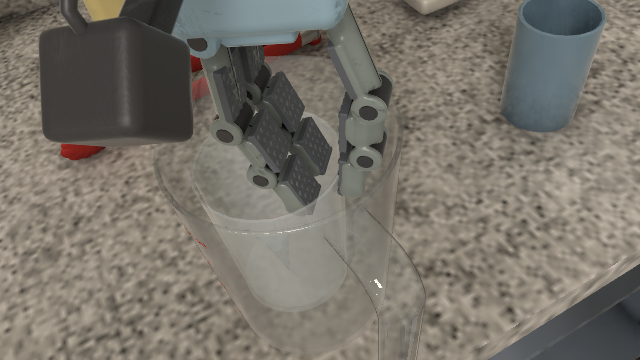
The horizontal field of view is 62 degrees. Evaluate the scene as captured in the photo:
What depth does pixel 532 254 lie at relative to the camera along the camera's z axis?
14.27 inches

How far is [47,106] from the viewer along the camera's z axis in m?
0.109

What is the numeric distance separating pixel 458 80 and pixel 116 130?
424 mm

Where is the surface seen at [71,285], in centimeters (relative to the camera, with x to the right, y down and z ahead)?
(-17.9, 7.6, 38.6)

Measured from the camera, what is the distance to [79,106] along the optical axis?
0.349ft

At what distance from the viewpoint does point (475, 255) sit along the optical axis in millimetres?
367

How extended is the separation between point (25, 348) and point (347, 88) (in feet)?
0.964

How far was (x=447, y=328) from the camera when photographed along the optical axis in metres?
0.335

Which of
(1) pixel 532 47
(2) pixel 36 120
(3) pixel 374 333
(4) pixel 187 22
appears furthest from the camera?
(2) pixel 36 120

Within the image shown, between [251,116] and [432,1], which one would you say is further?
[432,1]

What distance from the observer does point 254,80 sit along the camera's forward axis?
0.242 metres

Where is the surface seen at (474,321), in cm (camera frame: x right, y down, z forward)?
(9.7, 8.9, 33.6)

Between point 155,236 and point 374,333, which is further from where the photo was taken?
point 155,236

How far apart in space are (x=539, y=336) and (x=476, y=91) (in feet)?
1.427

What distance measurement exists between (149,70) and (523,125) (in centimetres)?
38.5

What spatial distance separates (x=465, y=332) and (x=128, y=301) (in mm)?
227

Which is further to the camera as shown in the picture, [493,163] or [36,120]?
[36,120]

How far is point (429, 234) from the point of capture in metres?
0.382

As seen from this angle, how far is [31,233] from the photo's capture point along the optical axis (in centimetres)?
42.1

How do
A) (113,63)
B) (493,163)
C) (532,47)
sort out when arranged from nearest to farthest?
(113,63)
(532,47)
(493,163)

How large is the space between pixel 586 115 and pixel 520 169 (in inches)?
3.34

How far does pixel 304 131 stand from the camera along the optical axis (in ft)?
0.869

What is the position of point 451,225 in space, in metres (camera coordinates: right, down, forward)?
(0.095, 0.033, 0.385)
